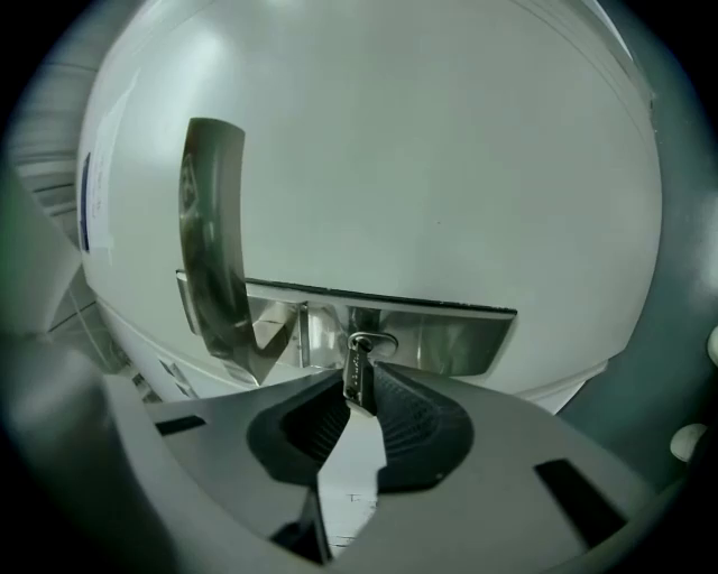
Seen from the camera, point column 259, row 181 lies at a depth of 11.0 cm.
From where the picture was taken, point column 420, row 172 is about 10.3 cm away.
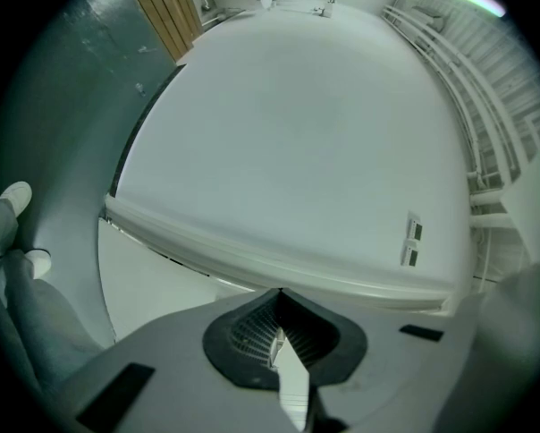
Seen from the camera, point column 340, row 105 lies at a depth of 44.0 cm.
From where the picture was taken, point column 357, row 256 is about 40.1 cm away.
